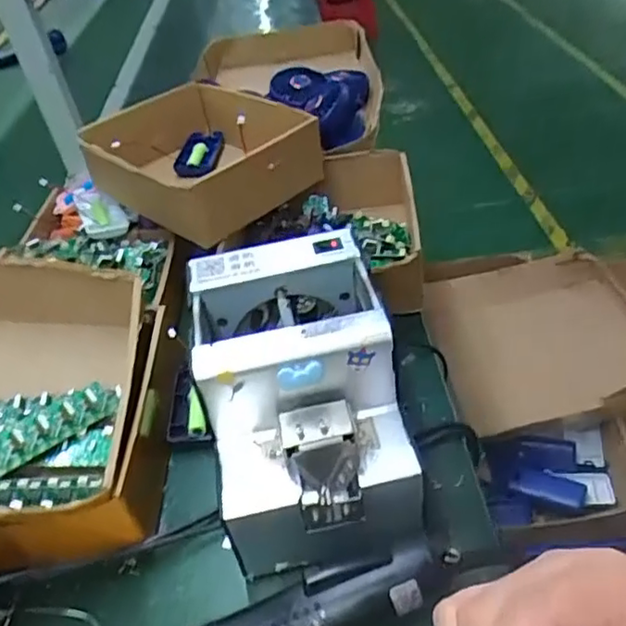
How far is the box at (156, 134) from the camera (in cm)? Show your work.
Edges: (85, 162), (323, 162)
True span ≈ 26.0 cm
Span in pixels = 323 - 85 = 238 px
Focal length ≈ 620 px
Distance from the camera = focal length * true span / span in pixels = 620 * 26.0 / 238 = 67.7 cm
